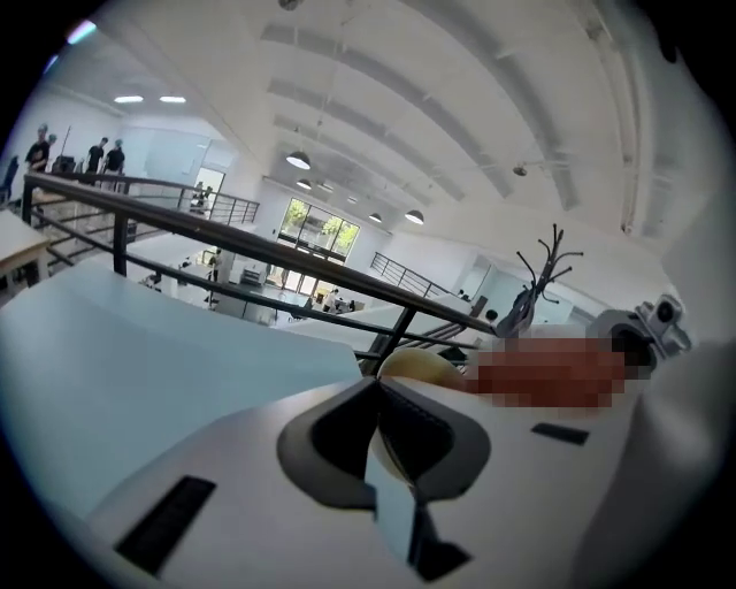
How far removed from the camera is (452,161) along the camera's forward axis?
3.069m

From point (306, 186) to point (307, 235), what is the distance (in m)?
1.980

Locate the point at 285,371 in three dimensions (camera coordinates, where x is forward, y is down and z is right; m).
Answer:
(0.430, 0.216, -0.236)

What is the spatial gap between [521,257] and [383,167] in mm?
5044

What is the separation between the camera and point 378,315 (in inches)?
105.51

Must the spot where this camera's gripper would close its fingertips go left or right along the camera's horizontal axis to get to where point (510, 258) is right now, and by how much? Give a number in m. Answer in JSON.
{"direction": "right", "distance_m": 3.017}

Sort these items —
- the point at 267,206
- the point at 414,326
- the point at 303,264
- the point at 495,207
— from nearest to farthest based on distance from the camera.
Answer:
the point at 303,264 → the point at 414,326 → the point at 495,207 → the point at 267,206

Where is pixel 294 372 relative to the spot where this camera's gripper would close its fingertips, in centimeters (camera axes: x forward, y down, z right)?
(33.4, 17.1, -22.3)

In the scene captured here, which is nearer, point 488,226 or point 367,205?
point 488,226

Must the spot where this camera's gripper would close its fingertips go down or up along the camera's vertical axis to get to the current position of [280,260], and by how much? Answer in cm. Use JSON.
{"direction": "up", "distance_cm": 16.9}

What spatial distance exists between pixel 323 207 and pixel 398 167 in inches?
137.07

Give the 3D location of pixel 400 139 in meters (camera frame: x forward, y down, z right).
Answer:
(3.121, -3.454, 0.668)

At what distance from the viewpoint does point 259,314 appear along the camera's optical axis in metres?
5.119

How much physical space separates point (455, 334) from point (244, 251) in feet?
12.768

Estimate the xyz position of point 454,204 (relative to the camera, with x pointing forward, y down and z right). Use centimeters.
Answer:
(466.9, -272.4, 255.9)

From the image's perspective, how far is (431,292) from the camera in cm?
498.7

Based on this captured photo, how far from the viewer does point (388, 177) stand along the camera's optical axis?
4.778 m

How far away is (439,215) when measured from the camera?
5111mm

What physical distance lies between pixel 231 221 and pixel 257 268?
7.783 ft

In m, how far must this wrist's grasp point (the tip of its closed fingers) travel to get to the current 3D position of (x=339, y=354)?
0.540

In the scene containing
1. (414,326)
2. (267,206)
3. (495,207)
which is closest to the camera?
(414,326)

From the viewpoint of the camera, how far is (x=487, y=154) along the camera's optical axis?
7.813 feet

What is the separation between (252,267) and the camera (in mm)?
6273

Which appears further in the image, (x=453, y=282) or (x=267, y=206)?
(x=267, y=206)

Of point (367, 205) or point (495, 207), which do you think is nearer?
point (495, 207)

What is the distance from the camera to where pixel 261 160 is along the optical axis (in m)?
4.179

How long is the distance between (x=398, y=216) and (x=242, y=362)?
730.0 cm
